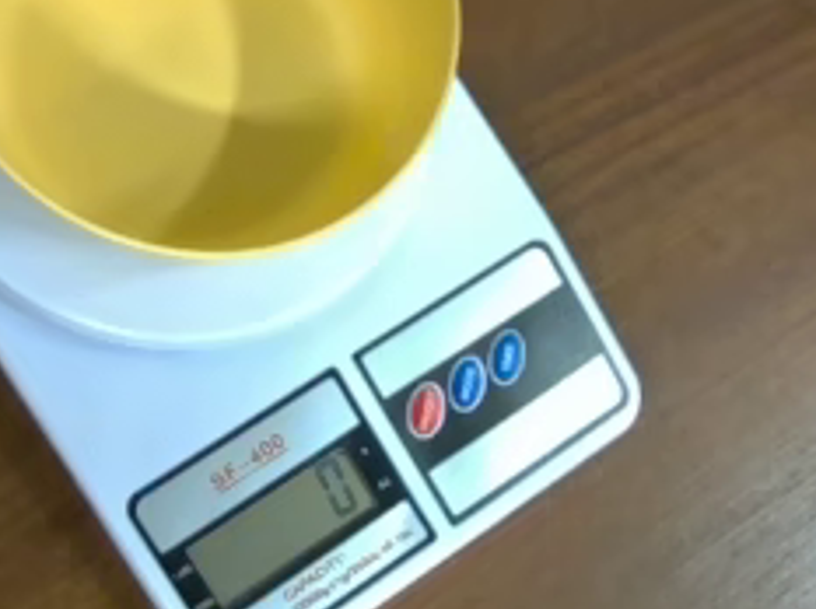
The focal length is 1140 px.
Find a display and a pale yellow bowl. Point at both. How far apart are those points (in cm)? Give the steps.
Display: pixel (316, 502), depth ≈ 30.9 cm
Pale yellow bowl: pixel (194, 8), depth ≈ 29.3 cm
Gap in the image plane ≈ 13.2 cm
Depth gap = 30.9 − 29.3 = 1.6 cm
Straight-line distance = √(gap in the image plane² + depth gap²) = √(13.2² + 1.6²) = 13.3 cm
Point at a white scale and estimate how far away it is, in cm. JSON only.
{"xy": [309, 407], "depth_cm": 30.9}
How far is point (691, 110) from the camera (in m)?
0.370
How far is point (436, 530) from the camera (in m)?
0.319
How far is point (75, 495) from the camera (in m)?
0.314
